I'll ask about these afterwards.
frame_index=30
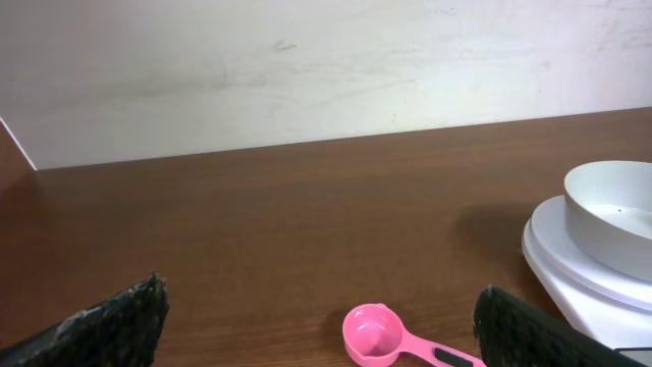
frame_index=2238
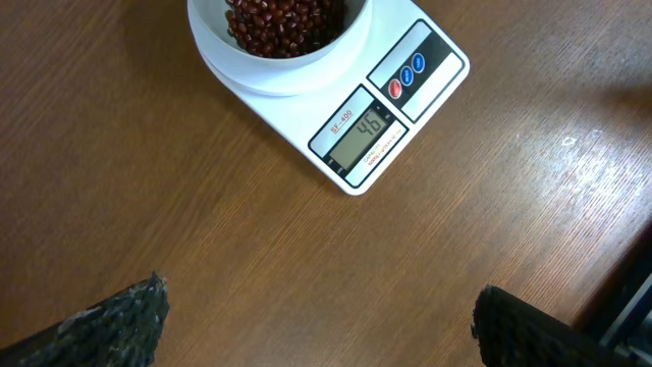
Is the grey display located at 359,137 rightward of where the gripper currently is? Yep.
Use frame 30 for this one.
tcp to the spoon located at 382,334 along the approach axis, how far 4 inches along the approach axis.
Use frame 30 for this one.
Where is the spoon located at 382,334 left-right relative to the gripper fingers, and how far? 2 inches right, roughly.
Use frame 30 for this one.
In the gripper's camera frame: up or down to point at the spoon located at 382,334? Head down to aim at the spoon located at 382,334.
